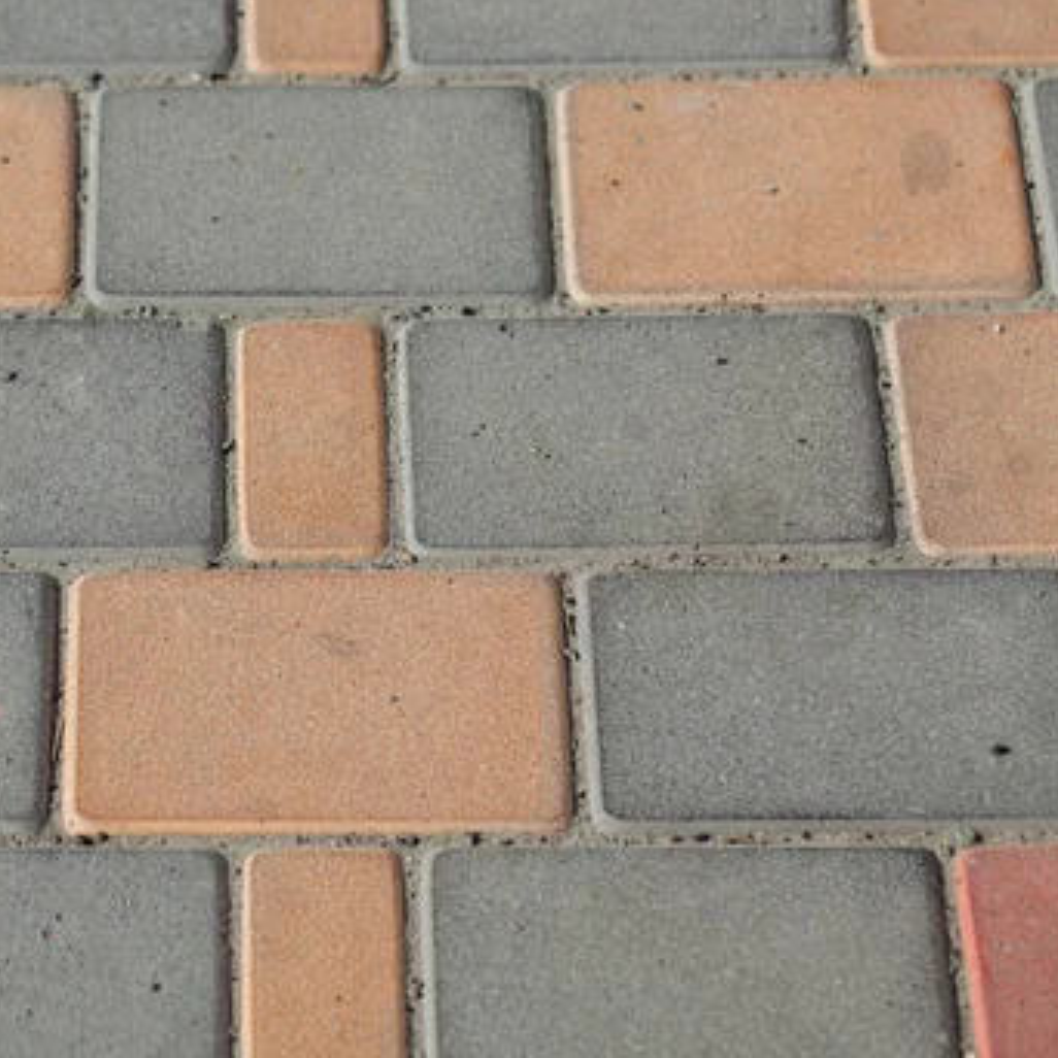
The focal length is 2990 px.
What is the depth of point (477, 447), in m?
1.079
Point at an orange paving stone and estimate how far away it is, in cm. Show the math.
Position in the image: (310, 703)
Edge pixels: (69, 703), (564, 703)
Apparent size = 564 - 69 = 495 px
True size: about 17.5 cm
Distance from the camera = focal length * true size / apparent size = 2990 * 17.5 / 495 = 105.7 cm
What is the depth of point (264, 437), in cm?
108.4
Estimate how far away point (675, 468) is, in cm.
107.5
